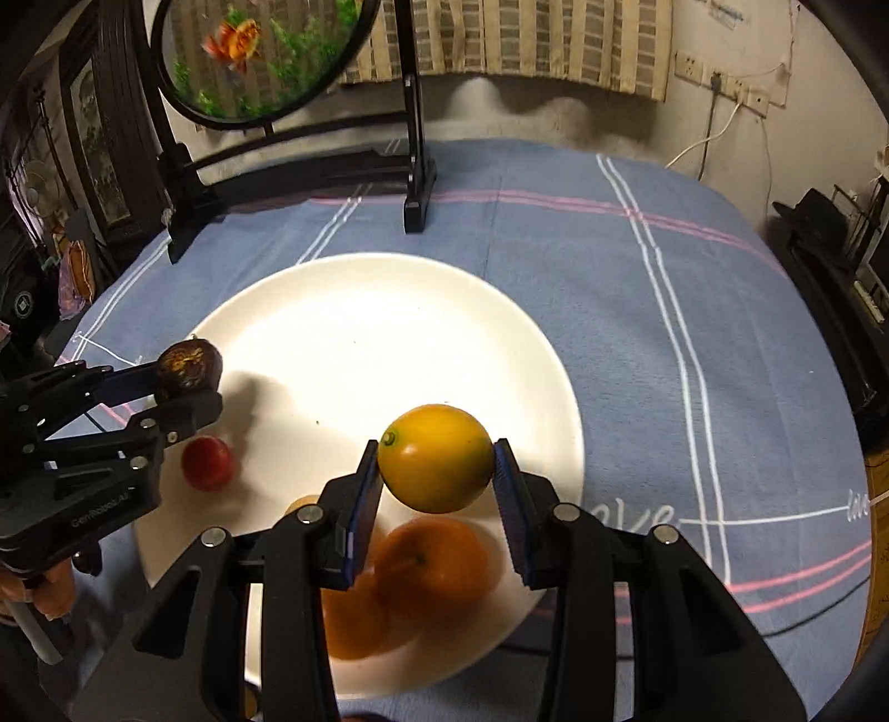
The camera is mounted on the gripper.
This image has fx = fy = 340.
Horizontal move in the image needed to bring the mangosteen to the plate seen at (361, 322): right.
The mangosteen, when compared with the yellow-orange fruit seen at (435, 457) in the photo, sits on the left.
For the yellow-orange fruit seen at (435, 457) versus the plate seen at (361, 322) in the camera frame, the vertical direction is down.
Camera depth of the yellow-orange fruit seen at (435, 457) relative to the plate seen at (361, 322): closer.
